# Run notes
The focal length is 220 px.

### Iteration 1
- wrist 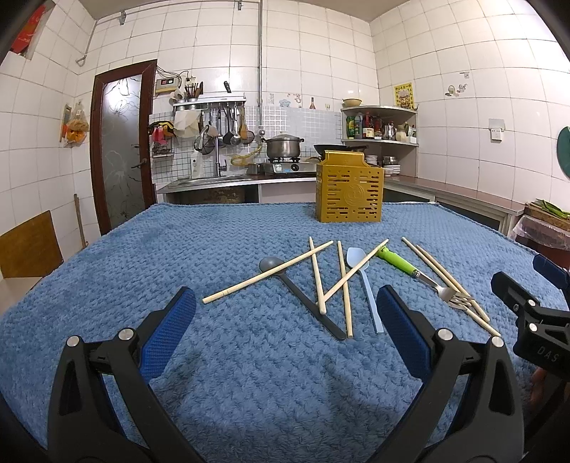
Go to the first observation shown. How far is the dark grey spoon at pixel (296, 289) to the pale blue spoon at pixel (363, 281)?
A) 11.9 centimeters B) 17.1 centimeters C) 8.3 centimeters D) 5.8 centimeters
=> C
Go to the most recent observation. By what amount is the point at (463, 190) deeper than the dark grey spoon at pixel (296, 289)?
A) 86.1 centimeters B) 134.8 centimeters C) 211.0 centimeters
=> A

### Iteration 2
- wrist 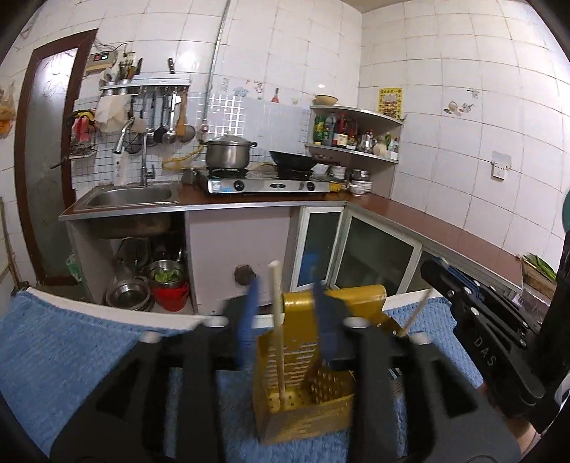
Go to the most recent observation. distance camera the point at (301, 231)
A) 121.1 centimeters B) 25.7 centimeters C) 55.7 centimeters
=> A
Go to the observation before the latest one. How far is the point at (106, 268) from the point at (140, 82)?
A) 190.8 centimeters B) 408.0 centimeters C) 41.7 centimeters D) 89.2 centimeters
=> A
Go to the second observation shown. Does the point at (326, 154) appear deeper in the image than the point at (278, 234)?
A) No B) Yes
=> B
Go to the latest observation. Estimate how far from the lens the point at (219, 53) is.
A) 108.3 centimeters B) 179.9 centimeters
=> A
